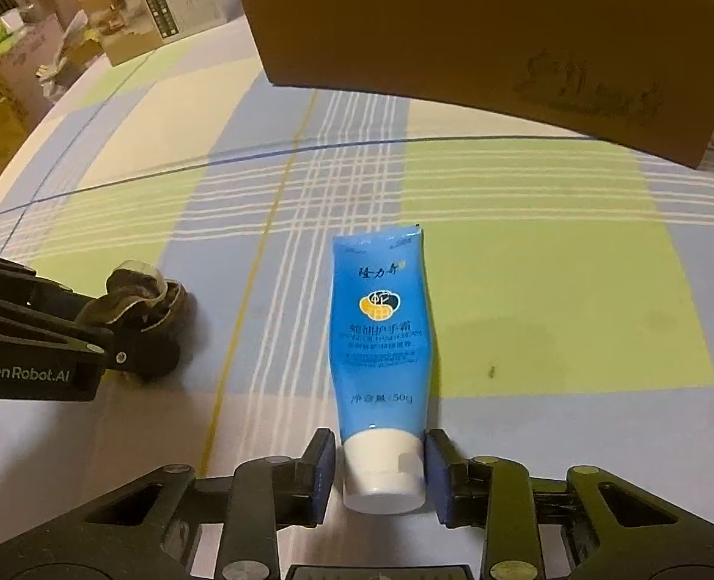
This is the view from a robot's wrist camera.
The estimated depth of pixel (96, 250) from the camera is 290 millimetres.
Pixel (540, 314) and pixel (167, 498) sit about 171 millimetres from each other.
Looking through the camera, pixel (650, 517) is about 62 millimetres away.
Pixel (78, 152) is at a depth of 399 millimetres.
